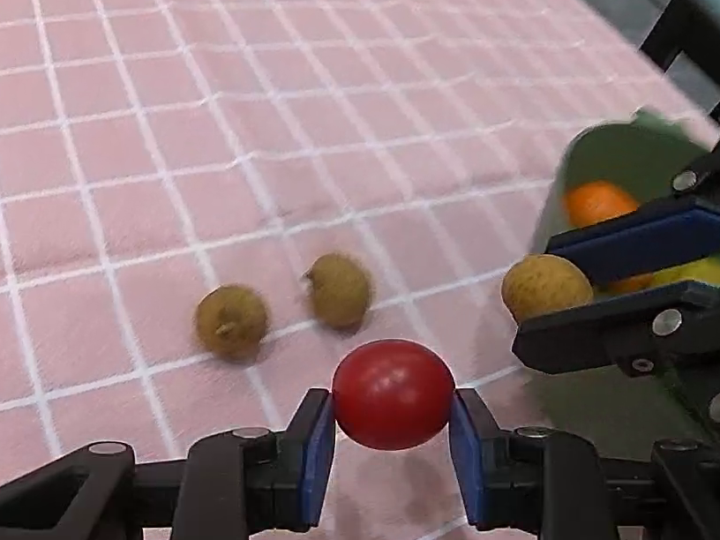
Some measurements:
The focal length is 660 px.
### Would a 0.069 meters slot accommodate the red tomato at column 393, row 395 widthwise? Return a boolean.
True

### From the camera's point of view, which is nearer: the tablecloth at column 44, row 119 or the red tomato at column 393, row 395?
The red tomato

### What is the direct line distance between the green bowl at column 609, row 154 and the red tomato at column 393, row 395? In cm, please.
19.3 centimeters

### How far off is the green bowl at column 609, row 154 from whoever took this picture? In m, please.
0.296 meters

